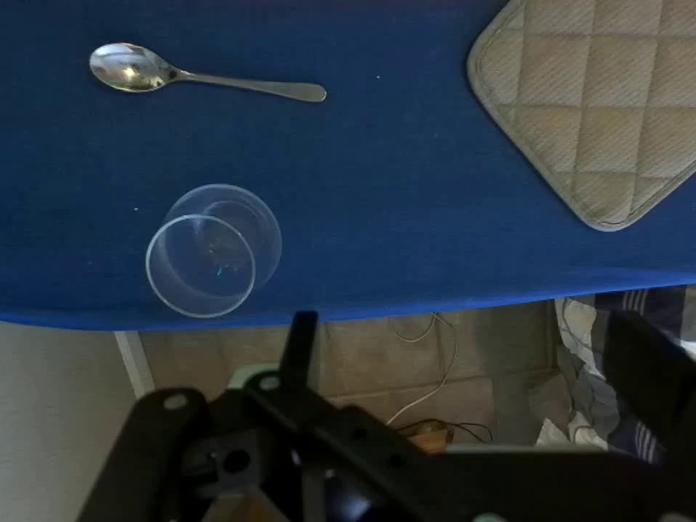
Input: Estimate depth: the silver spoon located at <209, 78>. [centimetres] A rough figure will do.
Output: approximately 42 centimeters
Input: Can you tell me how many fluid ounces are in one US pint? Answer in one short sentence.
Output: One US pint is 16 US fluid ounces.
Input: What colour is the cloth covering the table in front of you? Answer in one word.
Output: Blue
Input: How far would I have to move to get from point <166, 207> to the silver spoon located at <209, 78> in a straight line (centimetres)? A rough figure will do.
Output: approximately 11 centimeters
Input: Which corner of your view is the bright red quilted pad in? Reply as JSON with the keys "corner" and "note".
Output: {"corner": "top right", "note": "The quilted pad is beige, not bright red."}
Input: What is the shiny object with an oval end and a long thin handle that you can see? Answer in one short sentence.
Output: It is a metal spoon.
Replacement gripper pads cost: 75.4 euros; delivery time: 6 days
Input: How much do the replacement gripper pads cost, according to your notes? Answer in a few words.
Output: 75.4 euros
